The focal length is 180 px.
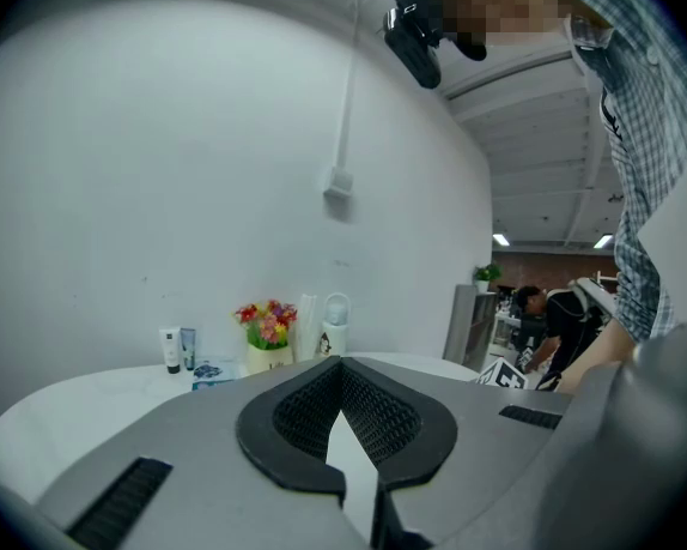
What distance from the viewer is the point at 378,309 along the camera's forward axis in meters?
0.756

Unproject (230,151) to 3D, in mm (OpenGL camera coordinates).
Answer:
(-319, 349, -394)

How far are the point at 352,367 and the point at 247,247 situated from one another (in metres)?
0.471

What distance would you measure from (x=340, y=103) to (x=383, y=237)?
1.924ft

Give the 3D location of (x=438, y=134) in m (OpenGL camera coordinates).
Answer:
(0.649, 0.933, -0.944)

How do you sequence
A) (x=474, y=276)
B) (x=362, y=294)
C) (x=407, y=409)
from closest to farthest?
(x=407, y=409) < (x=362, y=294) < (x=474, y=276)

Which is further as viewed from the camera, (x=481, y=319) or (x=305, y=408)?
(x=481, y=319)

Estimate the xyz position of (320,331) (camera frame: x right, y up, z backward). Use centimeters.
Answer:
(-7.0, -17.1, -53.1)

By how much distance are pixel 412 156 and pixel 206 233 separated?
3.163ft

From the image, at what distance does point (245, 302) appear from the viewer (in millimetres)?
471

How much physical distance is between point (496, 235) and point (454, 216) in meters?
3.875

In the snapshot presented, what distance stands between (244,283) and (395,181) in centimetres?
73.3

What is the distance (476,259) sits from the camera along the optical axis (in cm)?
137.9

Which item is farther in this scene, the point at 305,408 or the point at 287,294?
the point at 287,294

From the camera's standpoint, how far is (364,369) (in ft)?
0.308

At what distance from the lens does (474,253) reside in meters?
1.338

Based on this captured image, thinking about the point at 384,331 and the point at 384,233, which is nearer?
the point at 384,233

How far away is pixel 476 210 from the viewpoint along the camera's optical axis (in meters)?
1.336

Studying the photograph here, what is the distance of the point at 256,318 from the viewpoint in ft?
1.378

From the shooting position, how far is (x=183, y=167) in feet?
1.095

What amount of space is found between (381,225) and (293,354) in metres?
0.571

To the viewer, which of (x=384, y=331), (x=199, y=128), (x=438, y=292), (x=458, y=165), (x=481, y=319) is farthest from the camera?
(x=481, y=319)

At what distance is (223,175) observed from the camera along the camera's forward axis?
1.302 feet
